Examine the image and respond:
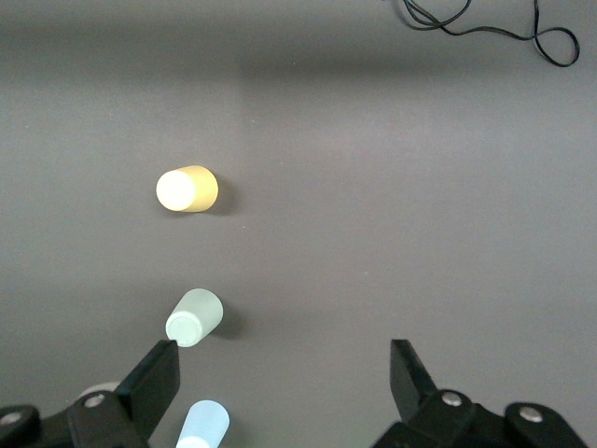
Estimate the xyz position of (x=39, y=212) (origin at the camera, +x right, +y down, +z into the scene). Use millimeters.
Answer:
(-442, -22, 605)

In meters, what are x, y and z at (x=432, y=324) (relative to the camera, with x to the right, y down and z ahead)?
(0.222, 0.167, 0.609)

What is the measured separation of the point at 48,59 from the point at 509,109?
0.736m

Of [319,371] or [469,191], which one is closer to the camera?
[469,191]

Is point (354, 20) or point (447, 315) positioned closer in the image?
point (354, 20)

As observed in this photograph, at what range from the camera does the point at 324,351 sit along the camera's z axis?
2.038 feet

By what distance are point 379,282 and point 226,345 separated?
0.285m

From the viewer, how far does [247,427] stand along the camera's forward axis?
2.114ft

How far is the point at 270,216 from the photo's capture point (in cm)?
59.3

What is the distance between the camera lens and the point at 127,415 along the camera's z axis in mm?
100

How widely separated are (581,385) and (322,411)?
44.8 centimetres

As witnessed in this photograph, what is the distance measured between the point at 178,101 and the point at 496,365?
691mm

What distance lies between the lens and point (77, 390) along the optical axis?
645 millimetres

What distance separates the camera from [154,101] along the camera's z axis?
575 mm

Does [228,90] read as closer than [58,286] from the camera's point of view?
Yes

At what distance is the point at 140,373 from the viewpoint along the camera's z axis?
121mm

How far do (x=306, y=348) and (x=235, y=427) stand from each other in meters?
0.199

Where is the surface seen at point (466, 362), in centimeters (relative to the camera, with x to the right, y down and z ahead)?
(28.5, 23.6, 61.6)

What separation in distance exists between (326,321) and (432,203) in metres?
0.262

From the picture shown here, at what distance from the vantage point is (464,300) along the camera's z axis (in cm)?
60.2

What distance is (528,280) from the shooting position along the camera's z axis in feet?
1.951
